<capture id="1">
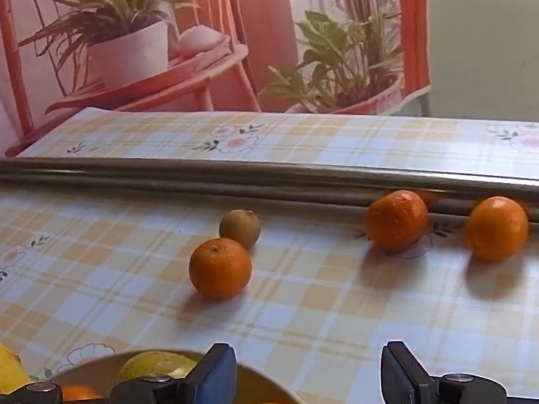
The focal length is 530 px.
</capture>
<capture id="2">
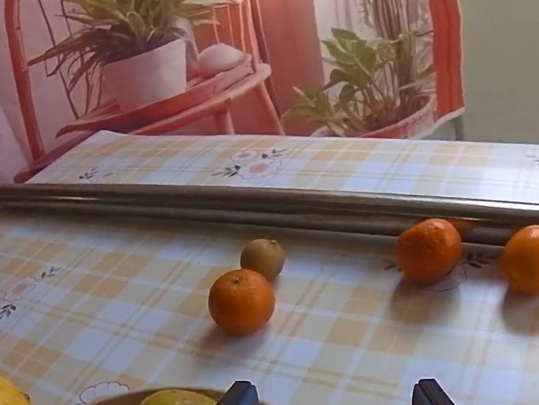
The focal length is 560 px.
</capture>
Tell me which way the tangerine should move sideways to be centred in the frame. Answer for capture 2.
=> Left
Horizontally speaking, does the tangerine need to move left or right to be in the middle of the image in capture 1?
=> Left
